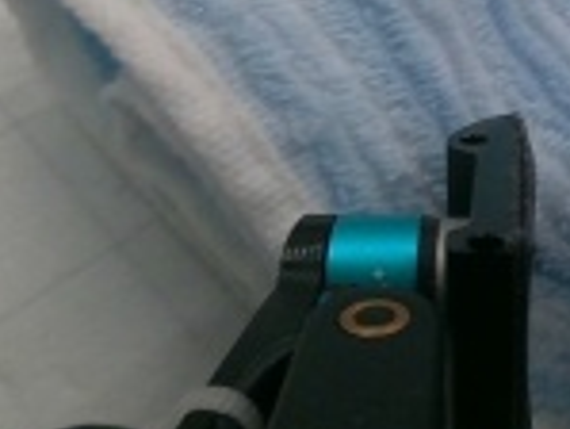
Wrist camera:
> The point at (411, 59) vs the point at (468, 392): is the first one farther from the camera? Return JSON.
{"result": true}
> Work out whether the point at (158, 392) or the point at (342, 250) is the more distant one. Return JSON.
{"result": "point at (158, 392)"}
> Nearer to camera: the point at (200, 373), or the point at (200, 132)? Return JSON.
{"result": "point at (200, 132)"}
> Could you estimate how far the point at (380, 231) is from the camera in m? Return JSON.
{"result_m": 0.080}
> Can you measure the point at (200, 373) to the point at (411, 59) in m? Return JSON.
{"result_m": 0.047}
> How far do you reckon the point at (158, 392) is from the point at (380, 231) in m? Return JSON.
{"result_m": 0.042}
